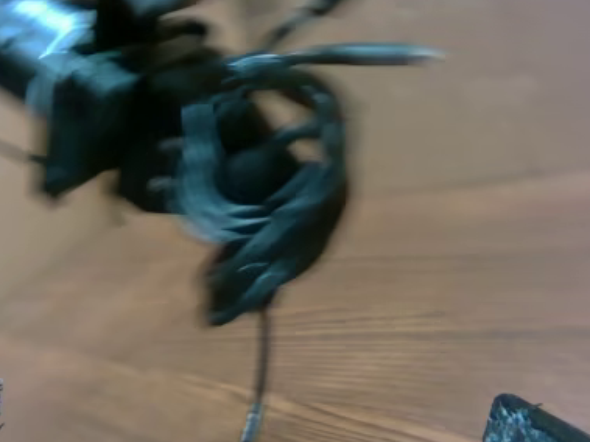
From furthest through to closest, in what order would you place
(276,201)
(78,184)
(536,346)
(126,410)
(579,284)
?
(126,410)
(579,284)
(536,346)
(78,184)
(276,201)

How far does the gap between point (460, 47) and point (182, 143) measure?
0.485 m

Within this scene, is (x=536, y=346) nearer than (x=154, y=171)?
No

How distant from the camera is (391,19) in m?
0.609

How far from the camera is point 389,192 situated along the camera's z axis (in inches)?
28.34

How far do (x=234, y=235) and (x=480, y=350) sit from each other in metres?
0.292

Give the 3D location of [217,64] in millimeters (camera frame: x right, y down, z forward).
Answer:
(-32, -63, 203)

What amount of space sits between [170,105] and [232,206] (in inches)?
1.85

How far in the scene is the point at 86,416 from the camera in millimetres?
480

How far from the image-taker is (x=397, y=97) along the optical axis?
650 mm

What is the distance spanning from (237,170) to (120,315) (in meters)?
0.556

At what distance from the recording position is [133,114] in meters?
0.183

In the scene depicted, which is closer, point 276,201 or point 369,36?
point 276,201

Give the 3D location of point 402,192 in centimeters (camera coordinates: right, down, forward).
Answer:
(14.4, -3.9, 70.9)

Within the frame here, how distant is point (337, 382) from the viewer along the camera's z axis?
0.409m

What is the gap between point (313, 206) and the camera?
0.159m

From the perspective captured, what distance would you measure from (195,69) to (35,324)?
2.290ft

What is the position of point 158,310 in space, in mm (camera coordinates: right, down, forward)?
(-179, 116, 640)

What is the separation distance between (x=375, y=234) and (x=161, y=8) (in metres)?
0.478

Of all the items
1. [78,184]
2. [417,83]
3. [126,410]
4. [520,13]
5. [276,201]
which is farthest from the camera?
[417,83]

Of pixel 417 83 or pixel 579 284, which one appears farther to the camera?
pixel 417 83

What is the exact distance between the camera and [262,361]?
1.533 ft

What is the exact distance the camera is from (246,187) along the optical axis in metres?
0.175
